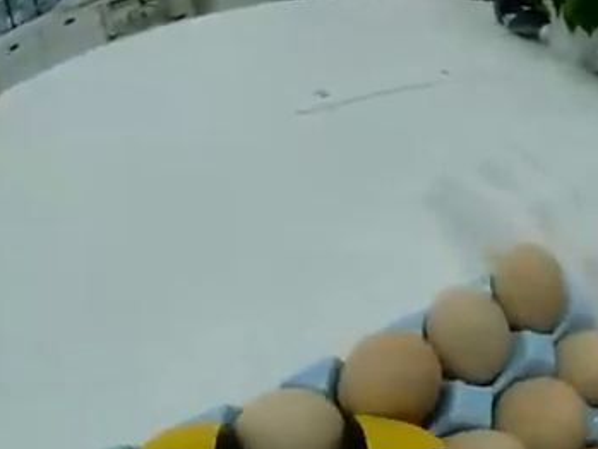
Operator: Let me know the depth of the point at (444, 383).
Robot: 13 cm
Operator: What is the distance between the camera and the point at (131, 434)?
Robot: 15 cm
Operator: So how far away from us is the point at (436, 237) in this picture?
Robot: 23 cm
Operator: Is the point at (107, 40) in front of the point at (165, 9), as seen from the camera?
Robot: yes
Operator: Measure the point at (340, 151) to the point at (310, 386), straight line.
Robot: 22 cm
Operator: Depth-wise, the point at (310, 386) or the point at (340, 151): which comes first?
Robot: the point at (310, 386)
